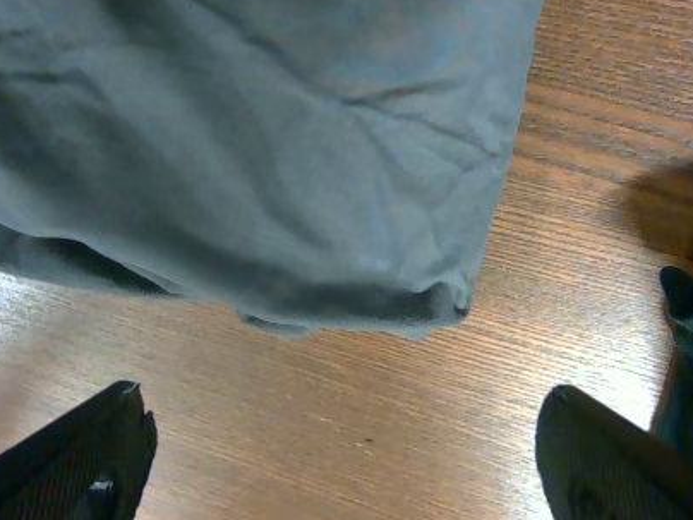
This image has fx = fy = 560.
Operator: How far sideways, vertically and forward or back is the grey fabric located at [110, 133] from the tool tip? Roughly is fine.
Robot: left: 0.10 meters, up: 0.01 meters and forward: 0.15 meters
